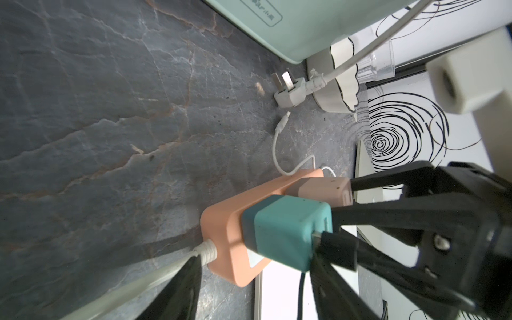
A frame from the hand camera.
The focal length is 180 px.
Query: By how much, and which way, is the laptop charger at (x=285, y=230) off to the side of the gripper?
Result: My estimate is 17 mm to the right.
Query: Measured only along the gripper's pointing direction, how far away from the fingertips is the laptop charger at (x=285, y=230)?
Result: Around 8 mm forward.
